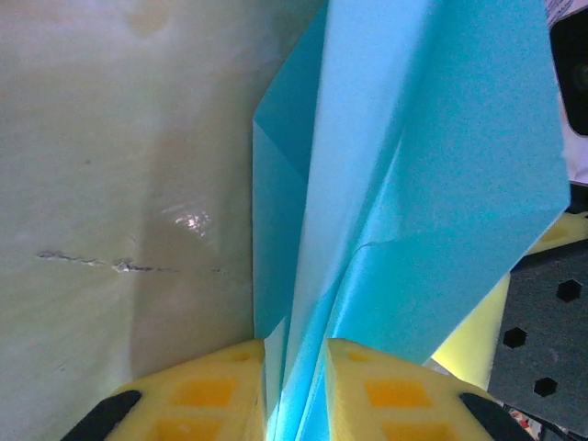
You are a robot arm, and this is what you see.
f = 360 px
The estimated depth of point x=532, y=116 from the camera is 6.9 cm.
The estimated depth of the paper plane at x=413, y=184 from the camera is 8.0 cm.
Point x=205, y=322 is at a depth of 7.8 cm.
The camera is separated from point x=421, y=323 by 9.2 cm.
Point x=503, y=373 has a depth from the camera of 10.0 cm.
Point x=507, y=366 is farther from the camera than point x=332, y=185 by 2.6 cm.
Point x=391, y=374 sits 7.1 cm from the camera.
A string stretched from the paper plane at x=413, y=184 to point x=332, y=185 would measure 2.0 cm.
